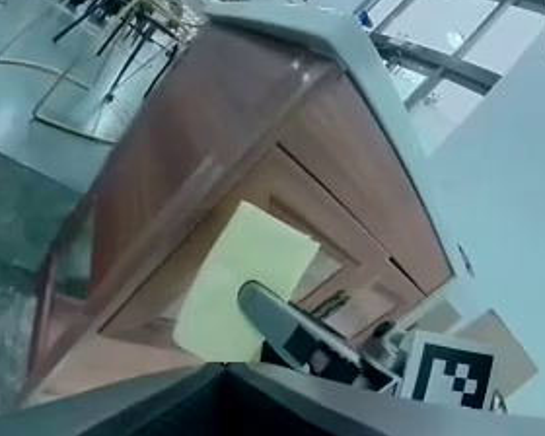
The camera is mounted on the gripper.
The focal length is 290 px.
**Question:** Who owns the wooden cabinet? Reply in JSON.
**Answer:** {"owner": null, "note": "can't tell from the photo"}

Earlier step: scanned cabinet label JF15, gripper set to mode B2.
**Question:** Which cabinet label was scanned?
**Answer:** The scanned cabinet label was JF15.

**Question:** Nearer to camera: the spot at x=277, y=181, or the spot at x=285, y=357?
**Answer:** The spot at x=285, y=357.

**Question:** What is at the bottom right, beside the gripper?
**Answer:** It is a square black-and-white marker tag.

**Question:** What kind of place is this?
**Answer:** It is an indoor space with a wooden cabinet beside large windows.

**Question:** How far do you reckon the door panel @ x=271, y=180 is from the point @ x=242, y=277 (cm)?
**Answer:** 8.3 cm.

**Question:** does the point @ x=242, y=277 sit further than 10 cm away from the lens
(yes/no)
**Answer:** Yes.

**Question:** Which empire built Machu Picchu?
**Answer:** The Inca Empire

